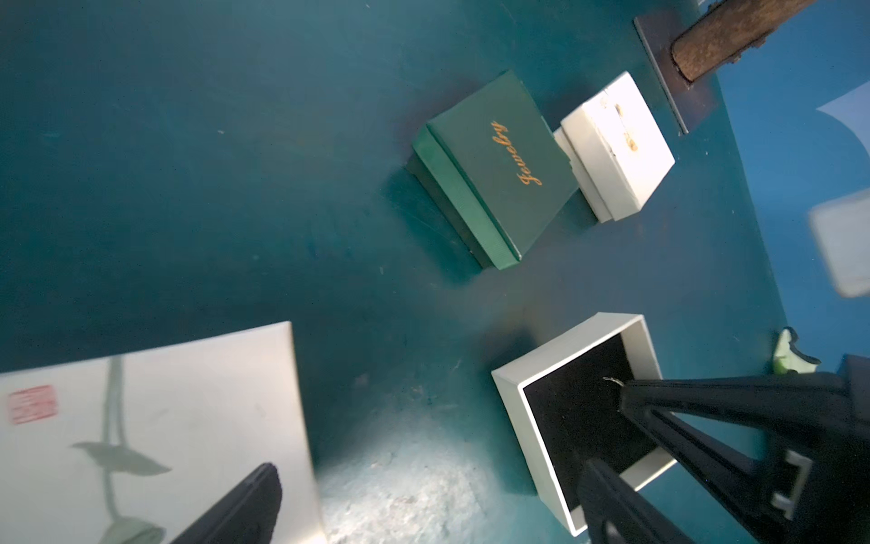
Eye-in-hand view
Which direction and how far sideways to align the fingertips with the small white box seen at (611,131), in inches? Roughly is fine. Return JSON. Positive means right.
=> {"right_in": 5}
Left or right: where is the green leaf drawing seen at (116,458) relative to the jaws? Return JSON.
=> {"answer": "left"}
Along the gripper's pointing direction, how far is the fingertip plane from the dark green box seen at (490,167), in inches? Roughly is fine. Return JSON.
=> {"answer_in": 4}
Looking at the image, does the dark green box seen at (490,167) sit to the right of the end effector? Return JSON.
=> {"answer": true}
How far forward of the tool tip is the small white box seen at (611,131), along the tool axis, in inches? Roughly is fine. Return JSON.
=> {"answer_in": 7}
